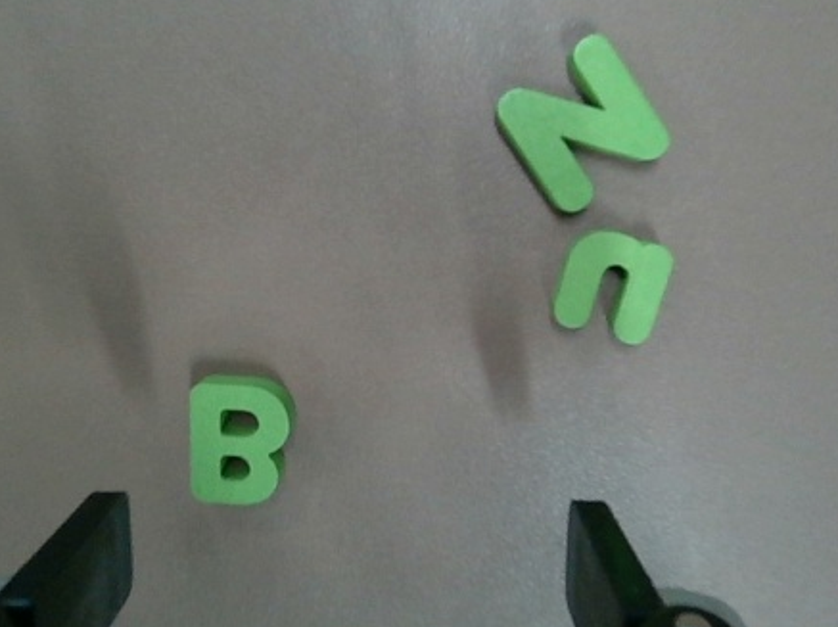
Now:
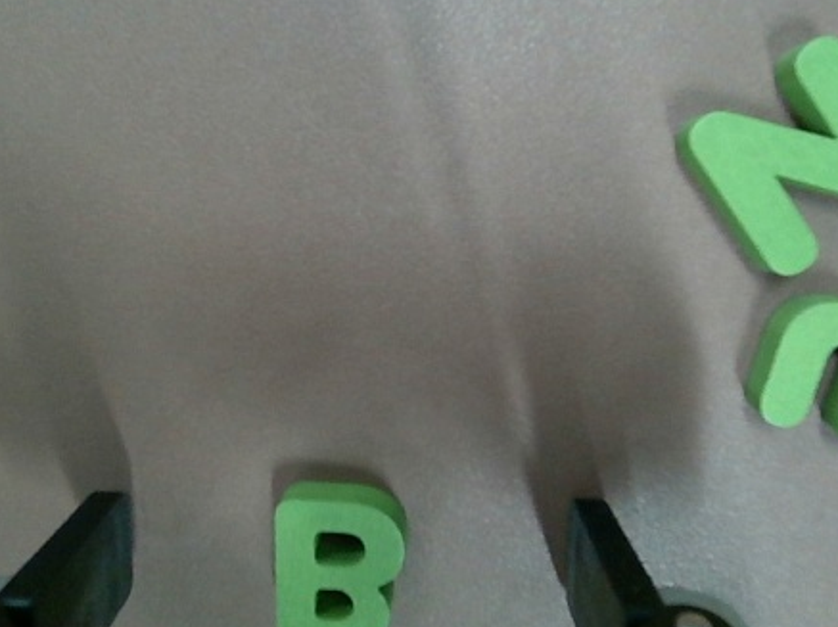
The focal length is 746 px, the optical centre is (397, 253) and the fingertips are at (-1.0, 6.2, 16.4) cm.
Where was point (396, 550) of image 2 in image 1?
[283, 424]
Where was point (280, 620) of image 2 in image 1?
[193, 480]
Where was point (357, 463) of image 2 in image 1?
[256, 359]
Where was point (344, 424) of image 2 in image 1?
[249, 328]
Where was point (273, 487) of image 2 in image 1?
[191, 377]
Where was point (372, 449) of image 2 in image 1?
[268, 348]
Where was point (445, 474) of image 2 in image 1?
[324, 367]
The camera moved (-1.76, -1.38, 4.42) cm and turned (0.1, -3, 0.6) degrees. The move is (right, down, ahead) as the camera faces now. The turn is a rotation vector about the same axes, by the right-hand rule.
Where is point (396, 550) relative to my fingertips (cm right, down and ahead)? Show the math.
In image 1: (283, 424)
Lens distortion: small
Corrected for the turn = (283, 424) rotated by (-0.1, 3, -0.6) degrees = (324, 425)
Shift in y = 425 - 550 = -125 px
Pixels from centre = 425 - 253 = 172 px
Depth = (focal length * move down - pixels from centre * move ahead) / shift = (746 * (-1.38) - 172 * 4.42) / (-125) = (-1029.48 - 760.24) / (-125) = -1789.72 / (-125) = 14.3 cm
Right of the camera = (x - centre x) * depth / focal length = (396 - 397) * 14.3 / 746 = 0.0 cm
Down from the camera = (y - centre y) * depth / focal length = (550 - 253) * 14.3 / 746 = 5.7 cm
Offset = (right, down, depth) - fingertips = (0.0, 5.7, 14.3) - (-1.0, 6.2, 16.4) = (1.0, -0.5, -2.1) cm
Between the fingers? yes
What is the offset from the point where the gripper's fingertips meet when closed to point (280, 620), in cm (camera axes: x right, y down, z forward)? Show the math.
In image 1: (193, 480)
Lens distortion: small
Corrected for the turn = (193, 480) rotated by (-0.1, 3, -0.6) degrees = (237, 480)
Shift in y = 480 - 620 = -140 px
Pixels from centre = 480 - 253 = 227 px
Depth = (focal length * move down - pixels from centre * move ahead) / shift = (746 * (-1.38) - 227 * 4.42) / (-140) = (-1029.48 - 1003.34) / (-140) = -2032.82 / (-140) = 14.5 cm
Right of the camera = (x - centre x) * depth / focal length = (280 - 397) * 14.5 / 746 = -2.3 cm
Down from the camera = (y - centre y) * depth / focal length = (620 - 253) * 14.5 / 746 = 7.1 cm
Offset = (right, down, depth) - fingertips = (-2.3, 7.1, 14.5) - (-1.0, 6.2, 16.4) = (-1.3, 0.9, -1.9) cm
Between the fingers? yes
